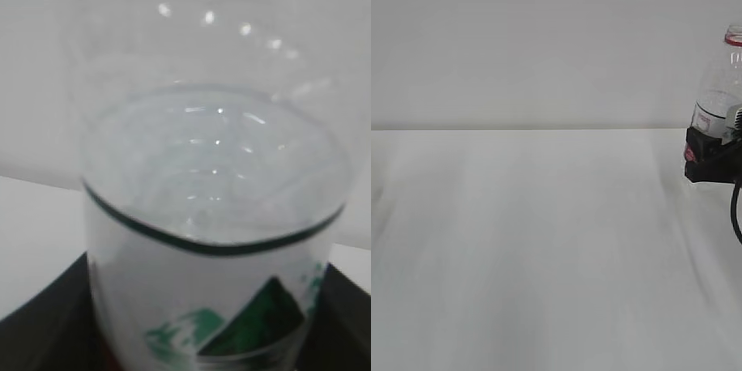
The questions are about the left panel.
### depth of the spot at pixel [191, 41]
26.9 centimetres

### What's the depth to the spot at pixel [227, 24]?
26.1 centimetres

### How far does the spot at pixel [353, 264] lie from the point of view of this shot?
30.9 centimetres

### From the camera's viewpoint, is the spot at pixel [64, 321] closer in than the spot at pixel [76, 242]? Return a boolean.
true

